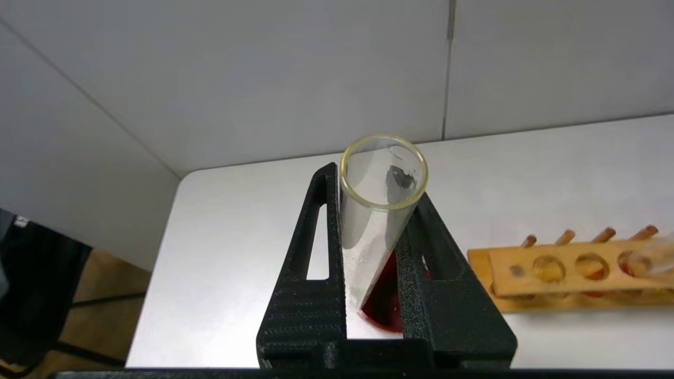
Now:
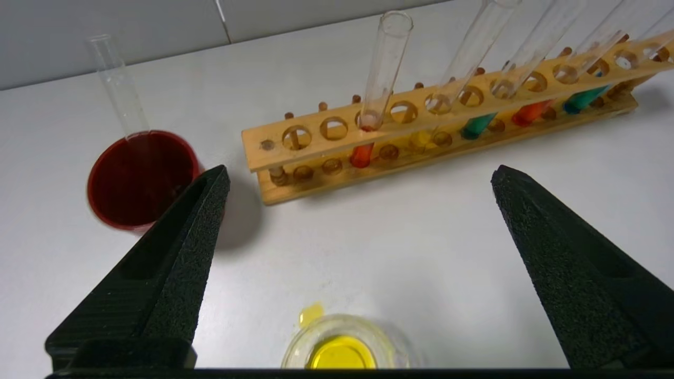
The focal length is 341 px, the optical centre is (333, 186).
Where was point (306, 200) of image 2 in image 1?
[524, 316]
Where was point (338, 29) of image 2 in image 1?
[558, 134]
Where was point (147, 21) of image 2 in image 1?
[382, 121]
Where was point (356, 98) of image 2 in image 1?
[609, 231]
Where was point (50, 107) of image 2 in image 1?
[289, 181]
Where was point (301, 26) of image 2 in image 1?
[518, 129]
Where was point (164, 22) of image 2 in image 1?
[395, 122]
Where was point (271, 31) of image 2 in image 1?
[486, 131]
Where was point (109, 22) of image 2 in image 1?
[353, 121]
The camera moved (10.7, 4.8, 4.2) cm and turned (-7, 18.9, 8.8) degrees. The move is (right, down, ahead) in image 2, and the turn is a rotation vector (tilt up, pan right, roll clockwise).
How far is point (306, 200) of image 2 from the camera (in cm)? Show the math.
Same point in image 1: (524, 316)
Lens distortion: small
Without the rotation = (524, 316) rotated by (7, -18.9, -8.8) degrees = (404, 240)
Disparity in x = 404 - 306 = 98 px
Pixels from centre = 404 - 333 = 71 px
Depth = (focal length * move right - pixels from centre * move ahead) / disparity = (341 * 10.7 - 71 * 4.2) / 98 = (3648.7 - 298.2) / 98 = 3350.5 / 98 = 34.2 cm
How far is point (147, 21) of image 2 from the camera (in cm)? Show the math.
Same point in image 1: (382, 121)
Lens distortion: small
Without the rotation = (382, 121) rotated by (7, -18.9, -8.8) degrees = (254, 77)
Disparity in x = 254 - 147 = 107 px
Pixels from centre = 254 - 333 = -79 px
Depth = (focal length * move right - pixels from centre * move ahead) / disparity = (341 * 10.7 - (-79) * 4.2) / 107 = (3648.7 - (-331.8)) / 107 = 3980.5 / 107 = 37.2 cm
